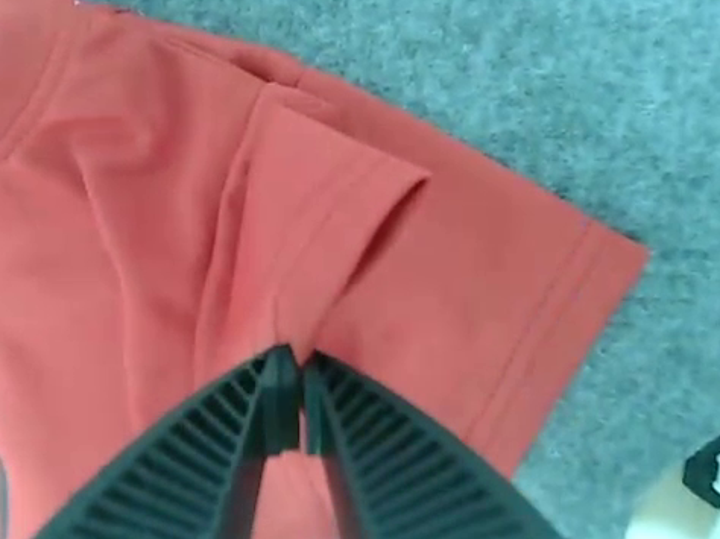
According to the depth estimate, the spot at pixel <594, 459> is 216 mm from the camera.
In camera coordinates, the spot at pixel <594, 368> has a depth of 211 mm.
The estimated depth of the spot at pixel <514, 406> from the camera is 189 mm.
